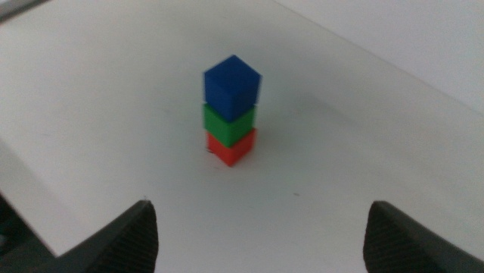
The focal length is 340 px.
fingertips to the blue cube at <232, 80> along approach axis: 290 mm.
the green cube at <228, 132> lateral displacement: Left 26 mm.
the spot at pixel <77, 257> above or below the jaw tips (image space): Below.
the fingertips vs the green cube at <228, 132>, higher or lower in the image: Lower.
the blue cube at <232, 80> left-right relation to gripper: Left.
